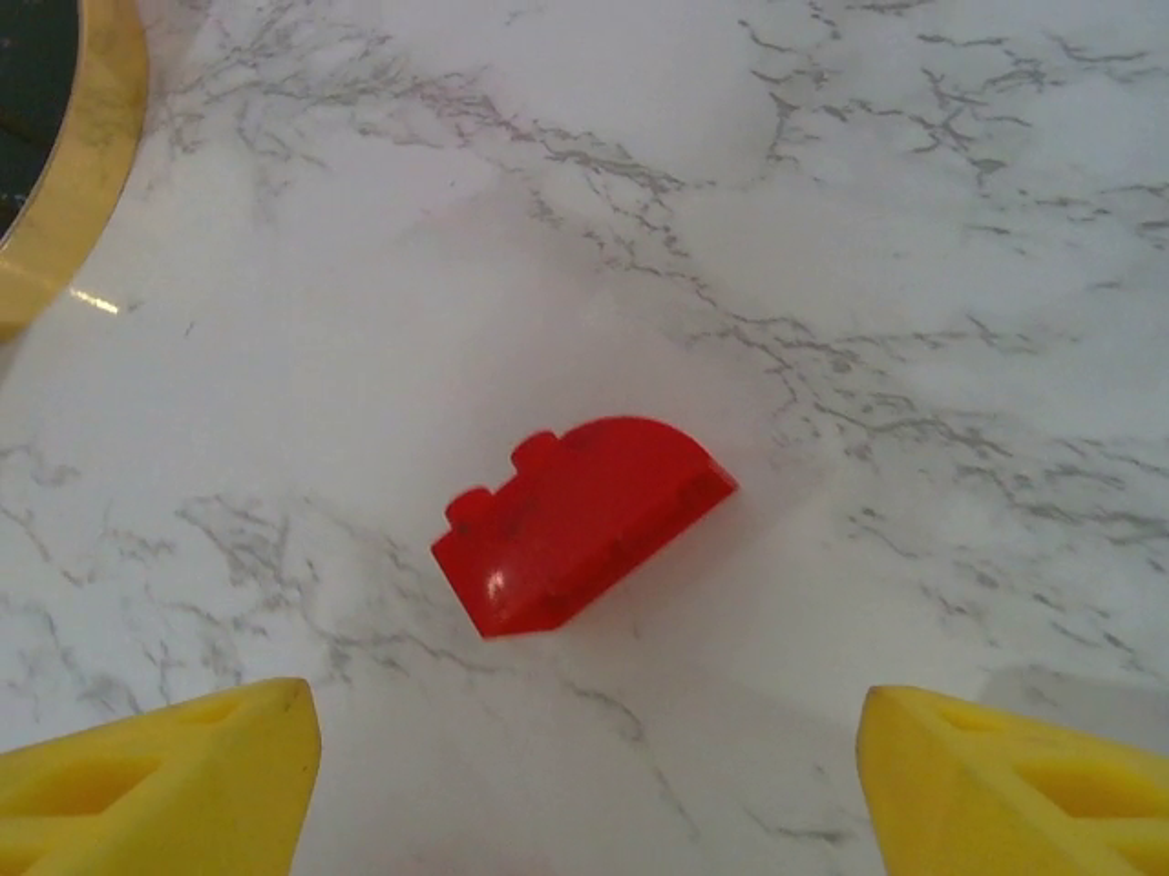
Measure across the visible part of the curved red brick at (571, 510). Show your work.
Physical size ≈ 4.6 cm
Endpoints: (459, 597), (678, 429)
Apparent size = √((678 - 459)² + (597 - 429)²) = 276 px
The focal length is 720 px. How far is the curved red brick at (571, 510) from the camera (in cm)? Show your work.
Depth = focal length · physical size / apparent size = 720 · 4.6 / 276 = 12.0 cm
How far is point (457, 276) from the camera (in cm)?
17.0
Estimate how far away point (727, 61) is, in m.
0.16
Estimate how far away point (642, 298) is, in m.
0.15
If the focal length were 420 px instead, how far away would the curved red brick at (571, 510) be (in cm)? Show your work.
Depth = focal length · physical size / apparent size = 420 · 4.6 / 276 = 7.0 cm
